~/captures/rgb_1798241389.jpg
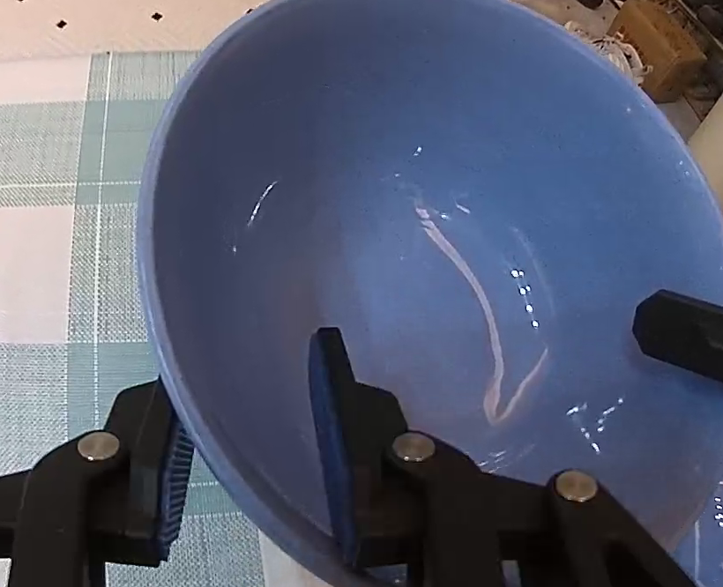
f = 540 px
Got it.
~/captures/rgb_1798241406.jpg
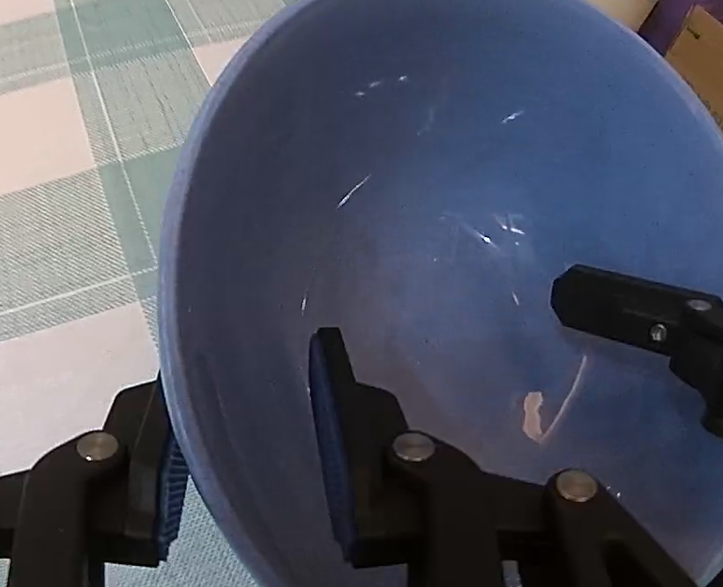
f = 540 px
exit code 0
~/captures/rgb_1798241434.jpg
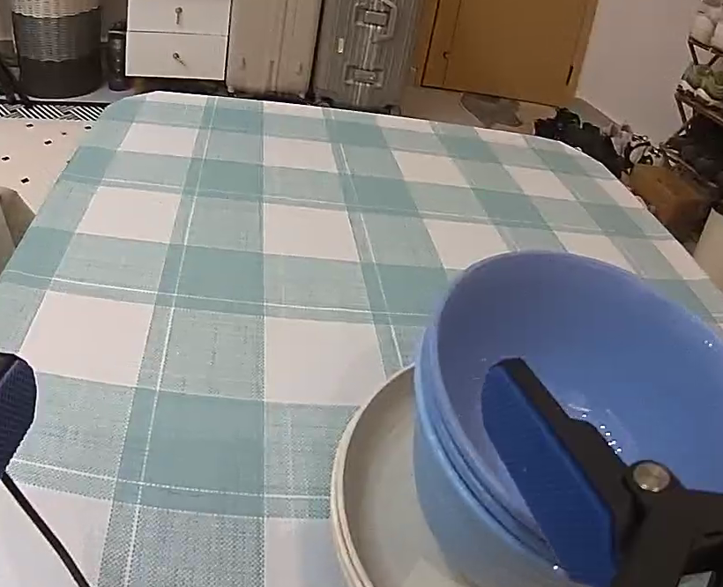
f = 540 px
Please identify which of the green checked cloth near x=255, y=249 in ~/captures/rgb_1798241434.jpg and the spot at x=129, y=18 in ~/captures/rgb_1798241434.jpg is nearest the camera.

the green checked cloth near x=255, y=249 in ~/captures/rgb_1798241434.jpg

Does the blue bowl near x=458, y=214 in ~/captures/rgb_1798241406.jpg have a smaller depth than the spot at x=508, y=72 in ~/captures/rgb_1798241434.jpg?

yes

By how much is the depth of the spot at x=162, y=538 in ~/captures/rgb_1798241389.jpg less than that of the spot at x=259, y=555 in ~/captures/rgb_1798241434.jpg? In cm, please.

20.2 cm

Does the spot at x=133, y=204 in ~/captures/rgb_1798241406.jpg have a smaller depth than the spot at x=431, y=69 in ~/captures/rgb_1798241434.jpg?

yes

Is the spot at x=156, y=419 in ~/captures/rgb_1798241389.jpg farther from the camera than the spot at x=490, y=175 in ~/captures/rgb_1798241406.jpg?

no

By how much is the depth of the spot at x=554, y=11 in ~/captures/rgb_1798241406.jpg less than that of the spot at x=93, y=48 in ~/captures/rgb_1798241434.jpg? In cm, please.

209.4 cm

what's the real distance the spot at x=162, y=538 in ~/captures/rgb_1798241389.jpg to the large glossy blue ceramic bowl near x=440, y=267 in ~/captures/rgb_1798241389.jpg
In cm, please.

17.6 cm

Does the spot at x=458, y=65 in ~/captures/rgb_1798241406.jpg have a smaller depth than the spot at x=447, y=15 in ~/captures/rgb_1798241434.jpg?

yes

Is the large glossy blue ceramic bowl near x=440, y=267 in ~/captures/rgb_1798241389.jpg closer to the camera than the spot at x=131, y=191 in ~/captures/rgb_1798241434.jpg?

yes

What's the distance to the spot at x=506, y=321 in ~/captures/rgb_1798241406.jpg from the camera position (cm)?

20.1 cm

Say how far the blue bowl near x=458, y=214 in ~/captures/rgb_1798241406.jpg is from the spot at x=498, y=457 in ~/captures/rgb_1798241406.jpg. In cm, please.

9.3 cm

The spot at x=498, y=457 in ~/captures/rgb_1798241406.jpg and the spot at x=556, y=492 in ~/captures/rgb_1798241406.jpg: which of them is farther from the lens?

the spot at x=498, y=457 in ~/captures/rgb_1798241406.jpg

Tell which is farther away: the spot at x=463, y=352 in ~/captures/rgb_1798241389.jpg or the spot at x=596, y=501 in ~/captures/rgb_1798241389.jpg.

the spot at x=463, y=352 in ~/captures/rgb_1798241389.jpg

